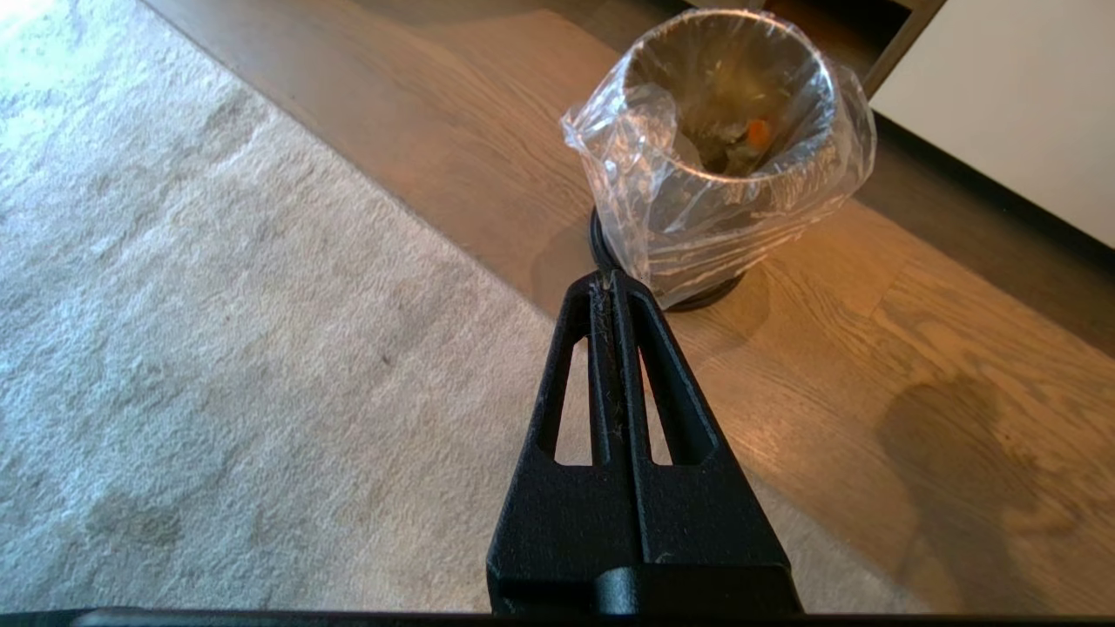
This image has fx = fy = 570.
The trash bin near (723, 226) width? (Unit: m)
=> approx. 0.27 metres
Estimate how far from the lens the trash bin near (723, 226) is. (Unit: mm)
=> approx. 515 millimetres
